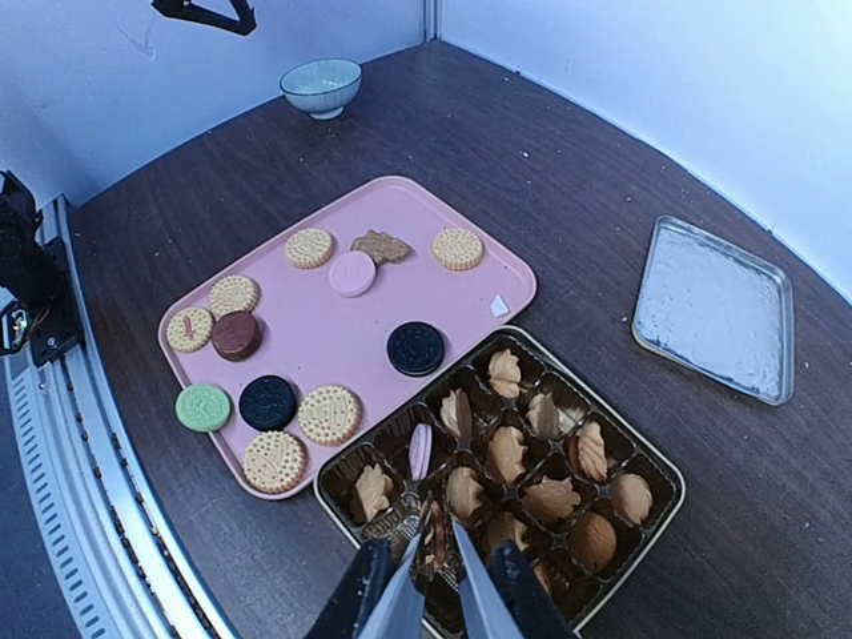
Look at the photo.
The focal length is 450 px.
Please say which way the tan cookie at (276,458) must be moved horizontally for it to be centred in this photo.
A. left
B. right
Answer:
B
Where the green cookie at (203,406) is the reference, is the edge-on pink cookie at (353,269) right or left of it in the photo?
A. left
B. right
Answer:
B
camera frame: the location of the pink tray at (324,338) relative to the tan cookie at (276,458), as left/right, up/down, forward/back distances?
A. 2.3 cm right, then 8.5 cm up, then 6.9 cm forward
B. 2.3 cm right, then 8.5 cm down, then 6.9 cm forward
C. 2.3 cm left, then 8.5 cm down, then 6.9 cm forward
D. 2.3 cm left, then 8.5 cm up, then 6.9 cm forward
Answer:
A
